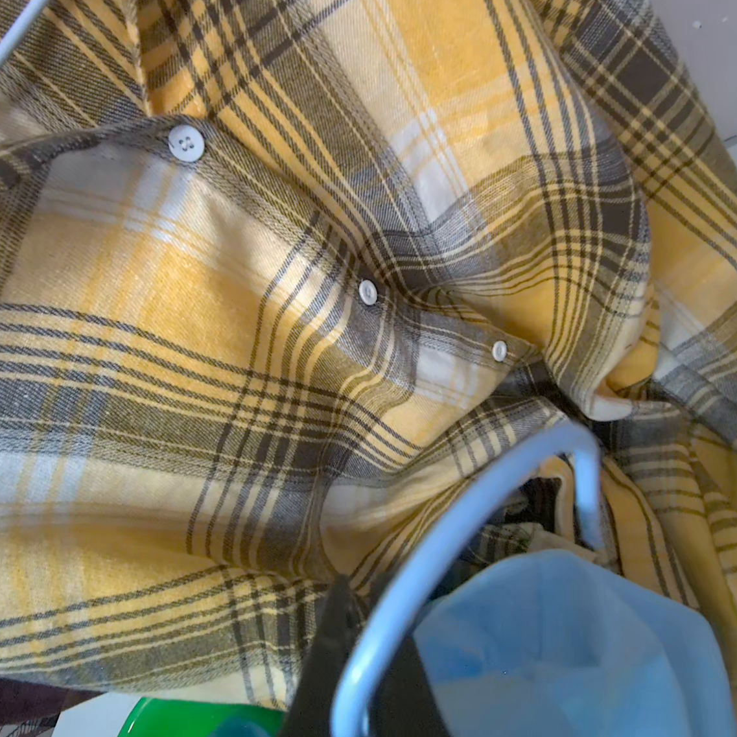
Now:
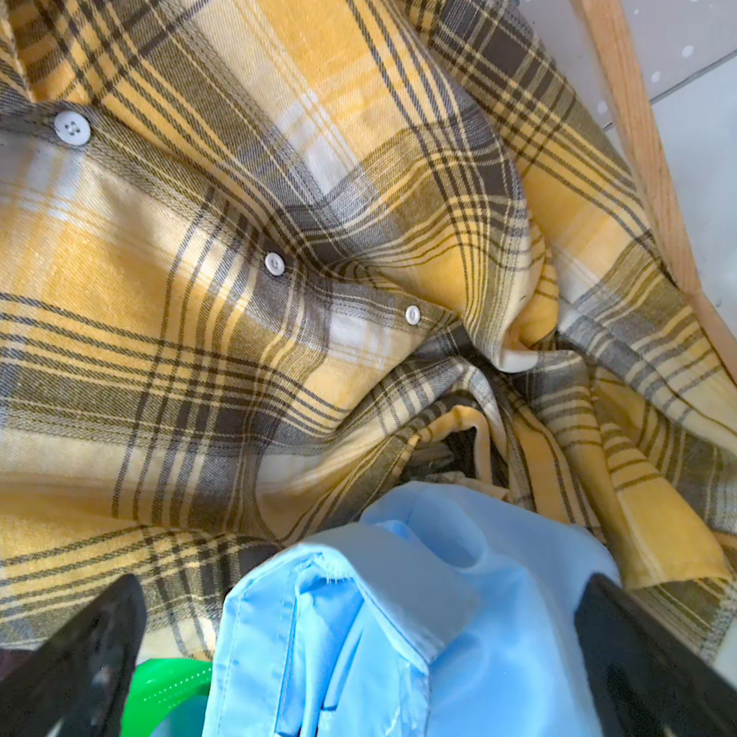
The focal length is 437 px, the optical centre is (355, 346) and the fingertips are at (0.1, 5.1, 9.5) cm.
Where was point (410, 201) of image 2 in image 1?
[517, 233]
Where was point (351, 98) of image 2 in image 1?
[475, 120]
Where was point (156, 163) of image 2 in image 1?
[265, 183]
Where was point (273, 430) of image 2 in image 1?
[343, 462]
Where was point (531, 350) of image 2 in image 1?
[621, 397]
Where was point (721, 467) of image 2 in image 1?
out of view
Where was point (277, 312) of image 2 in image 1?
[368, 345]
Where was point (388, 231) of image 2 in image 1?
[487, 262]
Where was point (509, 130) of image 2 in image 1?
[632, 161]
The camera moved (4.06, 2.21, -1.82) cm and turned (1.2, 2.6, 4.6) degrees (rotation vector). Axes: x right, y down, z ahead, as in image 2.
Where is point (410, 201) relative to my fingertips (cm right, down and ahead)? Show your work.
Match in image 1: (517, 233)
Lens distortion: small
Corrected for the turn = (517, 233) rotated by (-1.2, -2.6, -4.6) degrees = (485, 233)
Parallax in x = 485 − 410 = 75 px
Pixels from centre = 485 − 355 = 130 px
Depth = (focal length × move right − pixels from centre × move ahead) / parallax = (437 × 4.06 − 130 × (-1.82)) / 75 = (1774.22 − (-236.6)) / 75 = 2010.82 / 75 = 26.8 cm
Right of the camera ≈ 3.4 cm
Down from the camera ≈ -8.3 cm
Offset = (right, down, depth) − fingertips = (3.4, -8.3, 26.8) − (0.1, 5.1, 9.5) = (3.3, -13.4, 17.3) cm
Would the fingertips close on that exact spot? no
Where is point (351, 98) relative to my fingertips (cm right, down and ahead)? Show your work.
Match in image 1: (475, 120)
Lens distortion: small
Corrected for the turn = (475, 120) rotated by (-1.2, -2.6, -4.6) degrees = (435, 126)
Parallax in x = 435 − 351 = 84 px
Pixels from centre = 435 − 355 = 80 px
Depth = (focal length × move right − pixels from centre × move ahead) / parallax = (437 × 4.06 − 80 × (-1.82)) / 84 = (1774.22 − (-145.6)) / 84 = 1919.82 / 84 = 22.9 cm
Right of the camera ≈ -0.2 cm
Down from the camera ≈ -12.2 cm
Offset = (right, down, depth) − fingertips = (-0.2, -12.2, 22.9) − (0.1, 5.1, 9.5) = (-0.3, -17.3, 13.4) cm
Would the fingertips close on that exact spot? no
